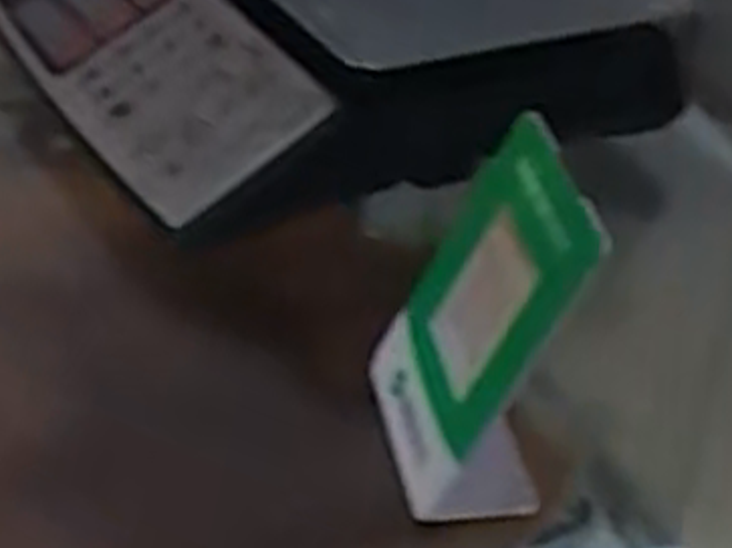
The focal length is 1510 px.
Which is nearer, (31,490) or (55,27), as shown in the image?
(55,27)

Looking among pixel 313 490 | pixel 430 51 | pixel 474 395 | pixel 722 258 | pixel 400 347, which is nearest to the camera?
pixel 474 395

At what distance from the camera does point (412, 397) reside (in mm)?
712

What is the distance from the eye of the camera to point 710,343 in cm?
111.9

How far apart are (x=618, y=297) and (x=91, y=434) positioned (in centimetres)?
46.2

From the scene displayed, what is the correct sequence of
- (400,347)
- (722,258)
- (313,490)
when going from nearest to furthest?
(400,347) → (722,258) → (313,490)

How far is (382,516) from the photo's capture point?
1178 mm

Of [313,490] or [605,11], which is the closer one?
[605,11]

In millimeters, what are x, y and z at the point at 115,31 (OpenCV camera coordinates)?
(-155, -151, 940)

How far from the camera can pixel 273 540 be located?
4.178 feet

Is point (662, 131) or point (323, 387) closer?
point (662, 131)

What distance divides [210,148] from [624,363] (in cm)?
49.6

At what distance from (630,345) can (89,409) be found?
1.478 feet

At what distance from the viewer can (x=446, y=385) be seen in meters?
0.678

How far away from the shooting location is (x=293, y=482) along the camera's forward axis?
1192mm

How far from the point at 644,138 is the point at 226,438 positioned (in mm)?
422

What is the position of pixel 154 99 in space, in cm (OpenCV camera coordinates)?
(-11.9, -9.8, 85.3)

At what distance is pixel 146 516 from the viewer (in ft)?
4.356

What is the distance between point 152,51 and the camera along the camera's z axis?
918mm

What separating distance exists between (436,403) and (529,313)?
94 millimetres

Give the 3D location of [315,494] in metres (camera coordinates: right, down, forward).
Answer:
(-0.039, 0.173, 1.189)

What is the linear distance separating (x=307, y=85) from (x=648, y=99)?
24.1cm

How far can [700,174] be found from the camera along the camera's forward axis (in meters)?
0.973
